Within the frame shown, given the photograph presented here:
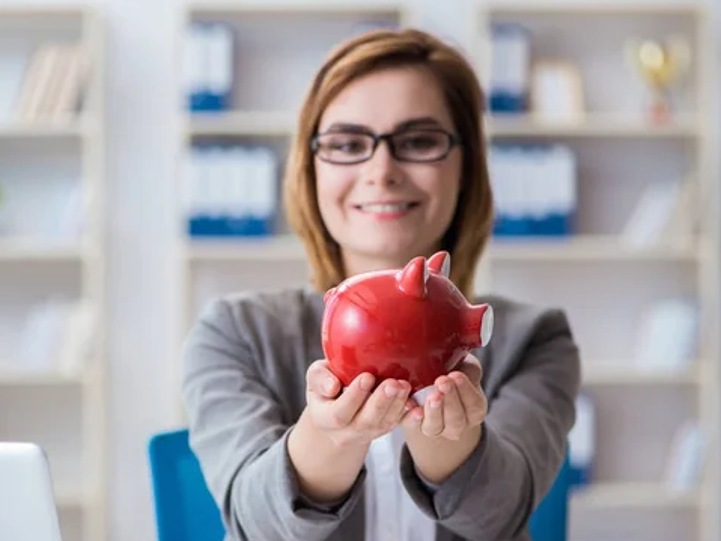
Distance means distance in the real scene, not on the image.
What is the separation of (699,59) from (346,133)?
309 cm

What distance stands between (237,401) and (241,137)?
9.68ft

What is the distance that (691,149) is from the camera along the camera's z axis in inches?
174

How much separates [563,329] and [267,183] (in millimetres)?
2552

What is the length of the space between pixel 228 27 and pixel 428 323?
340cm

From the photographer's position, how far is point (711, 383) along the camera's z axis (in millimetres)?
4189

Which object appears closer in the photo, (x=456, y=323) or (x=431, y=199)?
(x=456, y=323)

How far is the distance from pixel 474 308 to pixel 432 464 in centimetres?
29

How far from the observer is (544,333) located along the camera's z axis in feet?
5.31

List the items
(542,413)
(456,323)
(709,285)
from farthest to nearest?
(709,285), (542,413), (456,323)

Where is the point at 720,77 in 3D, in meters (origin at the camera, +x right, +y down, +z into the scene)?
(1.31, -0.70, 4.48)

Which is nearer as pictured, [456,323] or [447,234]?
[456,323]

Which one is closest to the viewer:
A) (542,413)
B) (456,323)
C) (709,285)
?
(456,323)

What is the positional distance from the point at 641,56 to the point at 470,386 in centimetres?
348

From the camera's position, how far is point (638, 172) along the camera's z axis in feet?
14.7

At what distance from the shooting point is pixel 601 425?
4.47 metres

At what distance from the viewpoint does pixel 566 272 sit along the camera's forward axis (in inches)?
176

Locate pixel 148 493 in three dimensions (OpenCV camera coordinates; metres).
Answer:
(-0.76, 0.80, 4.32)

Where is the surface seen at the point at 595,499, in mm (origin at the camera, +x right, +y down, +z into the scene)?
(806, 785, 4183)

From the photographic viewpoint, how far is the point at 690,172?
4.44 metres

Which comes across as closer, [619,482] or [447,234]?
[447,234]

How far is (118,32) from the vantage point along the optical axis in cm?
434

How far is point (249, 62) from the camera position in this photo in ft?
14.4
